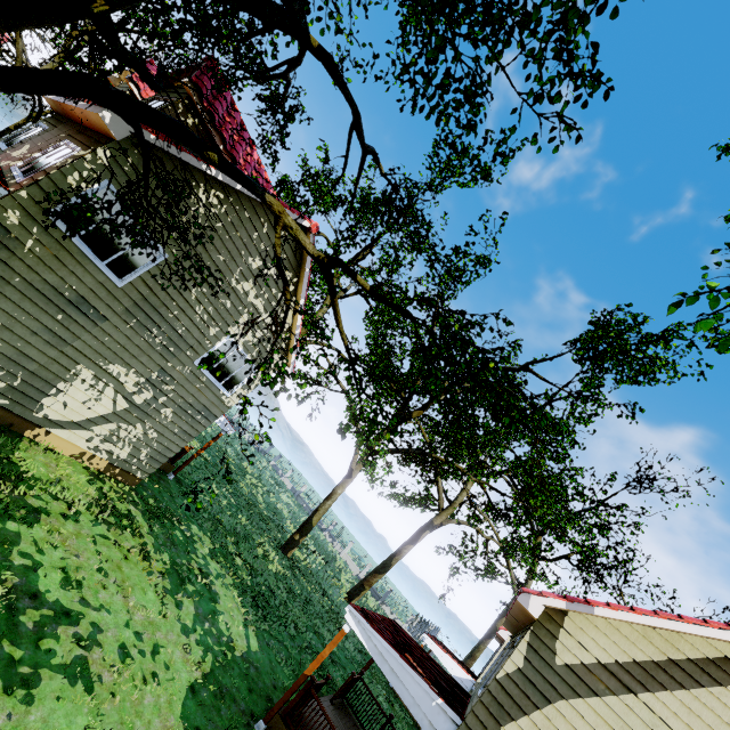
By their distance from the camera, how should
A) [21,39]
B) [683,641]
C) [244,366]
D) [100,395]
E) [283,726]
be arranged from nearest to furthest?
[683,641], [283,726], [100,395], [244,366], [21,39]

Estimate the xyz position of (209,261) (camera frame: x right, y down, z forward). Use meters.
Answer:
(-4.30, -2.85, 10.09)

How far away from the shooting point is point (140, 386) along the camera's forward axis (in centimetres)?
1052

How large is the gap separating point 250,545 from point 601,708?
14832 mm

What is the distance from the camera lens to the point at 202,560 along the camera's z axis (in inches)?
484

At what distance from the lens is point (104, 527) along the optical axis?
911 cm

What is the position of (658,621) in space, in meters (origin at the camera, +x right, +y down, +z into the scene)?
(5.96, 5.20, 7.41)

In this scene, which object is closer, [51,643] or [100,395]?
[51,643]

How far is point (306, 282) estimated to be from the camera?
12.2 meters

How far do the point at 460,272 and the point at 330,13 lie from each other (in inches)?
507

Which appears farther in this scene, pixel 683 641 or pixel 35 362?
pixel 35 362

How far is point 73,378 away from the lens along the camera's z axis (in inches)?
364

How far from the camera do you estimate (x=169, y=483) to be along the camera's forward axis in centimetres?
1502

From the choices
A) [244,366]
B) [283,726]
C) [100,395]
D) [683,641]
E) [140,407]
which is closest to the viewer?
[683,641]

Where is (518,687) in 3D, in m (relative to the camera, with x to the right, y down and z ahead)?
(3.17, 6.66, 7.54)

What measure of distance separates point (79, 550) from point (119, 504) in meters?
2.89

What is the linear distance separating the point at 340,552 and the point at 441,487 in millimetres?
19303

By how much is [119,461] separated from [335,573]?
77.1 feet

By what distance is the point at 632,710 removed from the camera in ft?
22.9

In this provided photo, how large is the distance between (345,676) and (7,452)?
14890 millimetres

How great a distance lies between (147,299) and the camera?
9500mm

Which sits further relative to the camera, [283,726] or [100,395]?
[100,395]

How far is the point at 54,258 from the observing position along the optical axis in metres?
7.89
